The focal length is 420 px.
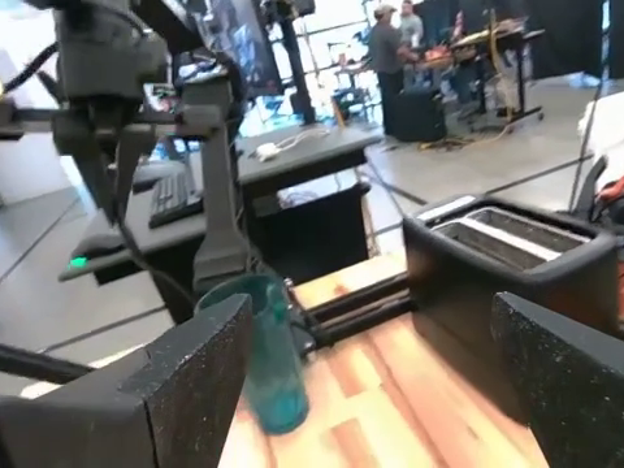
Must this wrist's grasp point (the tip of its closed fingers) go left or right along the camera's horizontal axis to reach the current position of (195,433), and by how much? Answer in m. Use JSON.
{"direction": "left", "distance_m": 0.037}

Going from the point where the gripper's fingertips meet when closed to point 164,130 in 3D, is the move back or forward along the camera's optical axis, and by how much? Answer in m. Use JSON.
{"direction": "forward", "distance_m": 0.265}

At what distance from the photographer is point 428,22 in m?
4.79

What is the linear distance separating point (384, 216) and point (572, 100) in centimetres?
339.1

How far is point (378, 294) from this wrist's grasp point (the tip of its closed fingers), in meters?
0.53

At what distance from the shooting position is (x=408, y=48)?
15.521ft

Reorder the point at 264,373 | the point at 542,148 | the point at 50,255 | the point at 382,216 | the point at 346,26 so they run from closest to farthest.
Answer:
the point at 264,373, the point at 382,216, the point at 542,148, the point at 50,255, the point at 346,26

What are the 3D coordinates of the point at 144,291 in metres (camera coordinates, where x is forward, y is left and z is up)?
(2.883, 1.114, -0.389)

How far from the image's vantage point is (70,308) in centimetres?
293.3

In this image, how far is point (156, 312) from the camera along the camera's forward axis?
2622mm

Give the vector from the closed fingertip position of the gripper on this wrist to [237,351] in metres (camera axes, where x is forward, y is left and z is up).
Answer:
(-0.016, 0.033, -0.006)

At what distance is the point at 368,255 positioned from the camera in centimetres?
168.1

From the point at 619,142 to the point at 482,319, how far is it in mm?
2350

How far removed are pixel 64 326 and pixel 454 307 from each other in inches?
113.85

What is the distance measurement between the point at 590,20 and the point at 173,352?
6.05 metres

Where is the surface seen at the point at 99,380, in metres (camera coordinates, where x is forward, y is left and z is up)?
(0.063, 0.031, -0.022)

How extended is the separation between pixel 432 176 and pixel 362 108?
1.79m

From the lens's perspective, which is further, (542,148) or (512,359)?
(542,148)

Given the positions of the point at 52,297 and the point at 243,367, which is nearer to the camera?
the point at 243,367

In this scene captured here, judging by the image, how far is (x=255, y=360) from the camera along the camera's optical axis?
425 mm

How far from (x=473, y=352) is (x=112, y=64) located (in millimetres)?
419

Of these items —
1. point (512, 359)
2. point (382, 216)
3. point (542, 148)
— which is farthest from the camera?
point (542, 148)

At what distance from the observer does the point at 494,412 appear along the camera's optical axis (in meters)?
0.41

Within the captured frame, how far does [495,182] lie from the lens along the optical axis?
3.18 m

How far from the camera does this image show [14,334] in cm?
277.2

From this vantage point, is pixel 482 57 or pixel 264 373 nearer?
pixel 264 373

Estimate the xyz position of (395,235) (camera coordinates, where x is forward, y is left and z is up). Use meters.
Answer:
(2.755, -0.556, -0.013)
